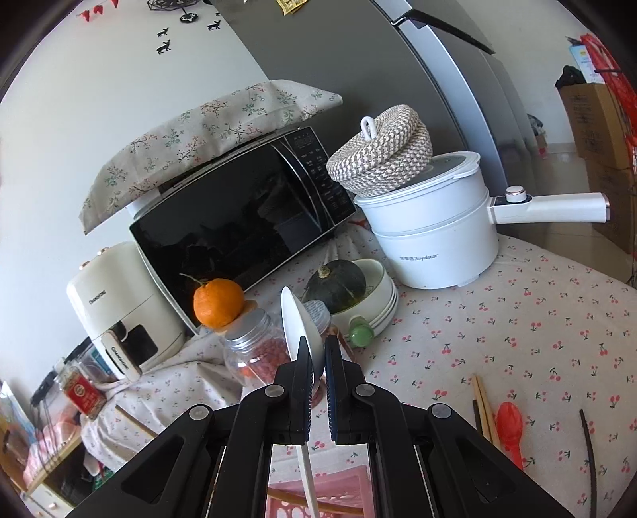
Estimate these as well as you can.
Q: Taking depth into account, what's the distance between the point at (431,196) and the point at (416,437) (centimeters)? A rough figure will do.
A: 29 cm
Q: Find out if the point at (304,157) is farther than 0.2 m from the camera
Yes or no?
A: yes
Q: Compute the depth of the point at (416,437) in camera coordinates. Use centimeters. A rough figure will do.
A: 6 cm
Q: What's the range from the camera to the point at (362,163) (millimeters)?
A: 278 mm
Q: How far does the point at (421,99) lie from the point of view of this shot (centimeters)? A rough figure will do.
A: 40 cm
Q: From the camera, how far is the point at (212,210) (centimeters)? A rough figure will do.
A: 42 cm
